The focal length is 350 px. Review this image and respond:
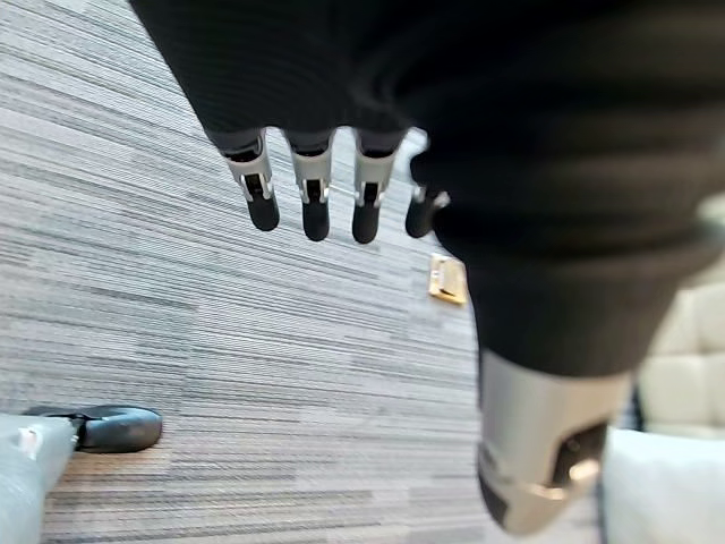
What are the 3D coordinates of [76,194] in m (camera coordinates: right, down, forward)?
(-0.442, -0.151, 0.538)

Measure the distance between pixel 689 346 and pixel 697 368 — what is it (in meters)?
0.070

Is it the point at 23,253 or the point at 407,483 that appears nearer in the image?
the point at 23,253

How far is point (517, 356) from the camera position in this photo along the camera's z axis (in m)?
0.061

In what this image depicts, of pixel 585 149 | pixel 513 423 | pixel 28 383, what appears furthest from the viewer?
pixel 28 383

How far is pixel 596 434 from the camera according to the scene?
0.206 ft

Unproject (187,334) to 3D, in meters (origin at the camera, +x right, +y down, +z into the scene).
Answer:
(-0.293, 0.065, 0.576)

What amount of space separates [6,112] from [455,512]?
1.064 metres

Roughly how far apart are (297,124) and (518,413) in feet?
0.270

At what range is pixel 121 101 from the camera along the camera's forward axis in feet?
1.921

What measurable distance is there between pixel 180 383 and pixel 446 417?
549 mm

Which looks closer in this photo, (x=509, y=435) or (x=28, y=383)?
(x=509, y=435)

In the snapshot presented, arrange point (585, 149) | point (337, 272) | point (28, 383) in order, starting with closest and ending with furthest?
point (585, 149) < point (28, 383) < point (337, 272)

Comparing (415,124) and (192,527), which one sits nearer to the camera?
(415,124)

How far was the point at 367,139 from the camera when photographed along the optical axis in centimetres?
12.7

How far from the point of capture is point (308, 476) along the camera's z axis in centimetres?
63.3

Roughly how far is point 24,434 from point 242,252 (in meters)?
0.378

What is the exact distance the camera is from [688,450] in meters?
0.907

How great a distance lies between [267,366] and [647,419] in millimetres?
1208

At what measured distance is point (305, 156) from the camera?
141 mm

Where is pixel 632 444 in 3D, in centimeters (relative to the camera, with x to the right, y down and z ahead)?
(73.9, 42.2, 100.1)

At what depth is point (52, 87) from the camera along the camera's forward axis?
54.3 centimetres

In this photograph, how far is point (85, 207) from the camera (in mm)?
541
